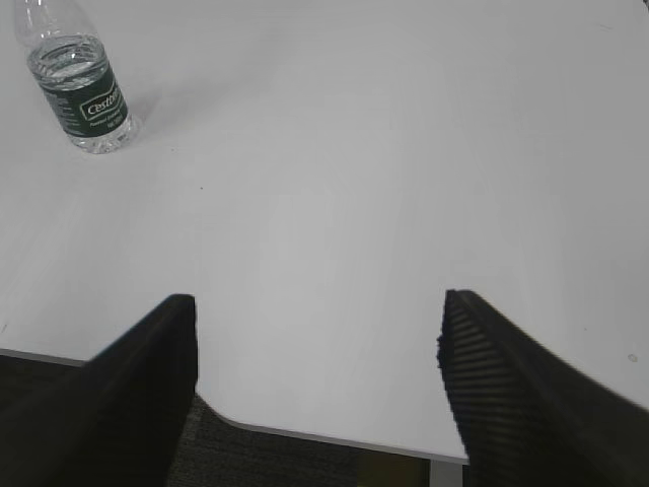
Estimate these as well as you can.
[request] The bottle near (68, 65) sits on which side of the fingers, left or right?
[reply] left
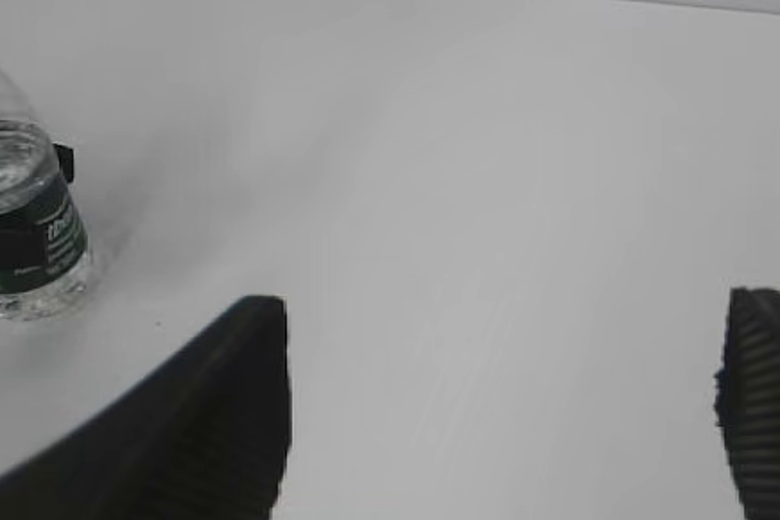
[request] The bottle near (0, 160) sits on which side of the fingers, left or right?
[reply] left
